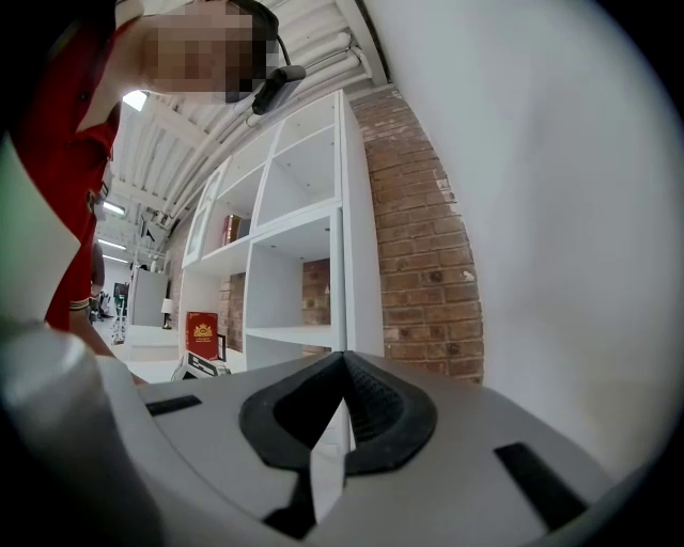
The spot at (x=348, y=277) appears at a camera distance of 27.4 centimetres.
The spot at (x=455, y=191) has a depth from the camera of 48.8 centimetres.
The spot at (x=325, y=140) is at a depth of 44.8 centimetres.
